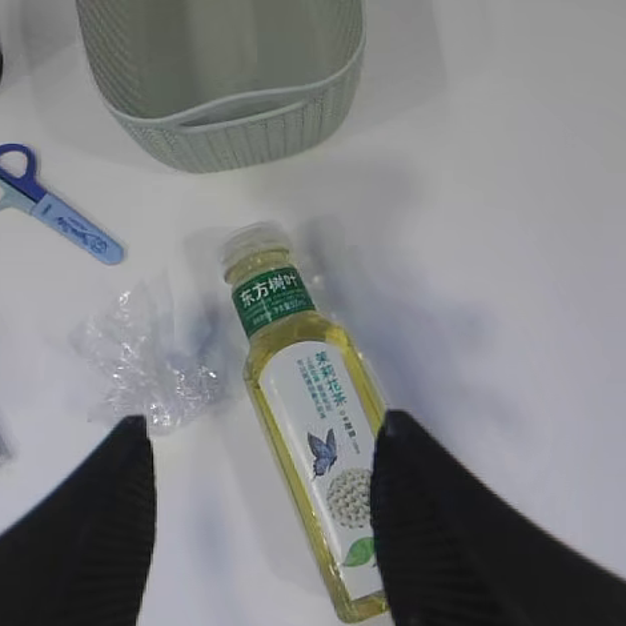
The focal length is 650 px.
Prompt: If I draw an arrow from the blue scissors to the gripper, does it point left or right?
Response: right

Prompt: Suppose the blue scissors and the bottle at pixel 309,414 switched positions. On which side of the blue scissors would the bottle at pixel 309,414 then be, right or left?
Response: left

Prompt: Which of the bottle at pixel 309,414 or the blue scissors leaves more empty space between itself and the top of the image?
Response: the bottle

